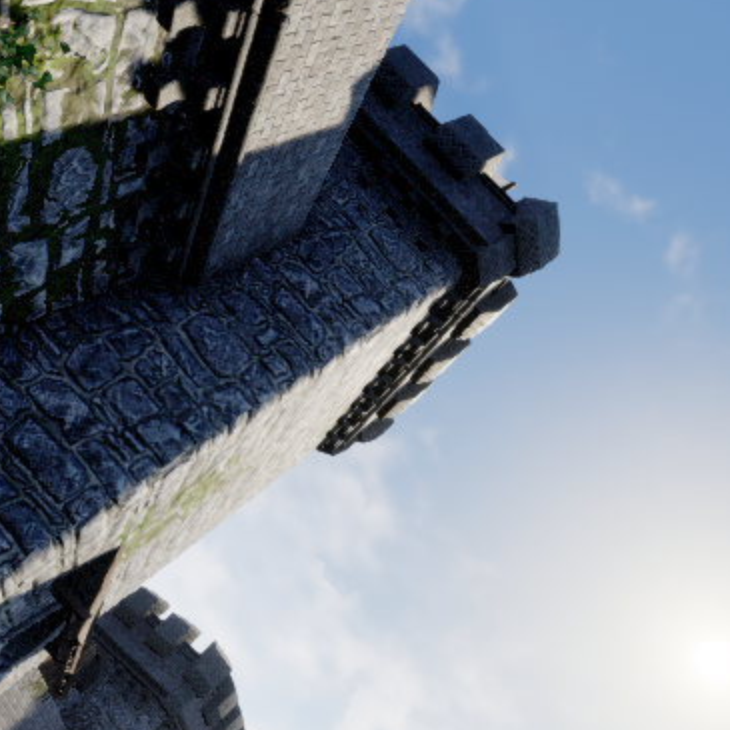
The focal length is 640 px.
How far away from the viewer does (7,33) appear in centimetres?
586

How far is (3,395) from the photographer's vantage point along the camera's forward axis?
9.34 metres

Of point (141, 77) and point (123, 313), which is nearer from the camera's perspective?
point (141, 77)

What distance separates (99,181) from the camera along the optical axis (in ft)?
28.1

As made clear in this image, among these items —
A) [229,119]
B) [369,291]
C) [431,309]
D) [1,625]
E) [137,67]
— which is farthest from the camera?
[431,309]

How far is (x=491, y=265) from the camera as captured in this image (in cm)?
1498

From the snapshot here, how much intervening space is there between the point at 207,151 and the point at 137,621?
29.6m

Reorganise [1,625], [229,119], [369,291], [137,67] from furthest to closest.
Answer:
[369,291], [1,625], [229,119], [137,67]

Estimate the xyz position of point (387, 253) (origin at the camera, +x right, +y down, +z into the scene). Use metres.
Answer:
(0.52, -2.41, 14.13)

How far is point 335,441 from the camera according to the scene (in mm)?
21510

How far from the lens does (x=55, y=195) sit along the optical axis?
26.9 ft

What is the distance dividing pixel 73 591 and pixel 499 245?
11.1 m

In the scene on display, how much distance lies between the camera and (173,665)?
100ft

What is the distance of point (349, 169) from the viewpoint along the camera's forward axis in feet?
49.2

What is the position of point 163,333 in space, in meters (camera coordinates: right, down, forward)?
(-3.30, -0.50, 10.88)

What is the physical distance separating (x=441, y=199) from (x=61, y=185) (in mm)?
9053

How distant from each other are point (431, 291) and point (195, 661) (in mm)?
24792

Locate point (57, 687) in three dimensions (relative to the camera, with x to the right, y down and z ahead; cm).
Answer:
(-633, 669, 1331)

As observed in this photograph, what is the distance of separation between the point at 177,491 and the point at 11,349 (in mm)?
3459

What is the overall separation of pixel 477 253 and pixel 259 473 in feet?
25.8

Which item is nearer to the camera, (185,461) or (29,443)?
(29,443)

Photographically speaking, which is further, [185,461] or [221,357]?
[221,357]

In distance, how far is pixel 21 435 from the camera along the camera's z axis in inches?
360
